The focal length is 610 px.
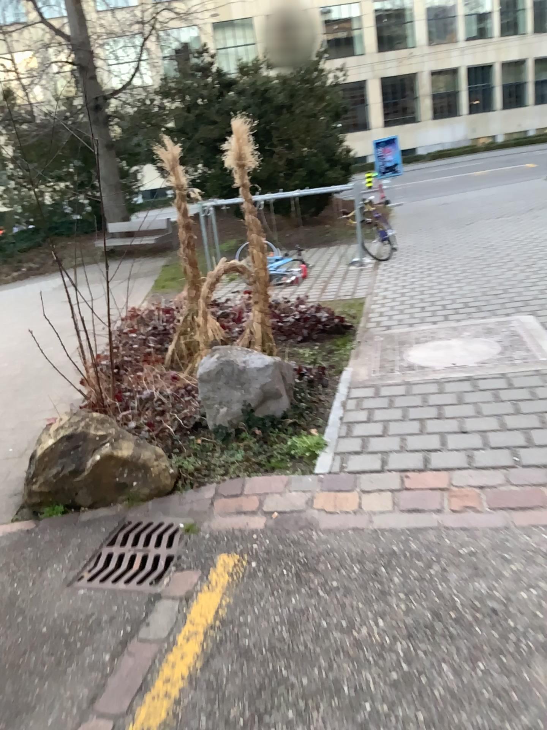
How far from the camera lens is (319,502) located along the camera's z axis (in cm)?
275

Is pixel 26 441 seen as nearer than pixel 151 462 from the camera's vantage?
No

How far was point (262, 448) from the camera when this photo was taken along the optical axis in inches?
130

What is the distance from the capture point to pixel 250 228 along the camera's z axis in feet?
13.9

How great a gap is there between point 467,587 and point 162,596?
112cm

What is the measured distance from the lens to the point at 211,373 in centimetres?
347

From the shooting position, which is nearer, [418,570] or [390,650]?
[390,650]

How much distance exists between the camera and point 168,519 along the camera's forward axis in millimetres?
2828

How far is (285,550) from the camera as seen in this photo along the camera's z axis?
8.06 feet

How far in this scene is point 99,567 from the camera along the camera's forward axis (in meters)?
2.52

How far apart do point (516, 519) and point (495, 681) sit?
2.77 feet

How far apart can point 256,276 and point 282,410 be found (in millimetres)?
1191

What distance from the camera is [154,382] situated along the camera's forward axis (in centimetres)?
411

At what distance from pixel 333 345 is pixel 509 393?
1676mm

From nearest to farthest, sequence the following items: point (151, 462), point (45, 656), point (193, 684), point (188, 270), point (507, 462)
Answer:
point (193, 684)
point (45, 656)
point (507, 462)
point (151, 462)
point (188, 270)

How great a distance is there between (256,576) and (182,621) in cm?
33

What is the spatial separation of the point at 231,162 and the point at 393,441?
2280mm

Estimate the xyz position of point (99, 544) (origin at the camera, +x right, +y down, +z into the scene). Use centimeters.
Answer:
(-76, 83, 269)

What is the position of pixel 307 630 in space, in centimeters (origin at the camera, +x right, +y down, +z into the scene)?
(12, 91, 202)

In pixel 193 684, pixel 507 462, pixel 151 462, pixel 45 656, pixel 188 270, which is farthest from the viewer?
pixel 188 270

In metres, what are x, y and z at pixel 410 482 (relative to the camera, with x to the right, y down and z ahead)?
(0.63, 0.57, 2.75)

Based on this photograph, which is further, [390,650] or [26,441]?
[26,441]

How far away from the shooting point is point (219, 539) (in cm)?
262
